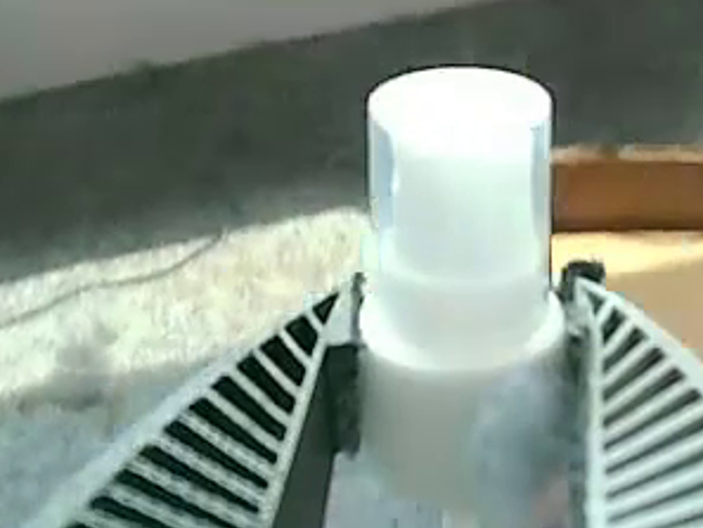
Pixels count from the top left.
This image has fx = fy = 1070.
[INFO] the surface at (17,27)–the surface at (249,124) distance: 11.8 cm
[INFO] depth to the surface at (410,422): 12.6 cm
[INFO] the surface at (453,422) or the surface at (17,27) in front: The surface at (453,422)
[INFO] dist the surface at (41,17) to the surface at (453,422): 43.3 cm
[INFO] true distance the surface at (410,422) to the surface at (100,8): 42.5 cm
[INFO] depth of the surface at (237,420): 11.3 cm
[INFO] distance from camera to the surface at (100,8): 50.7 cm
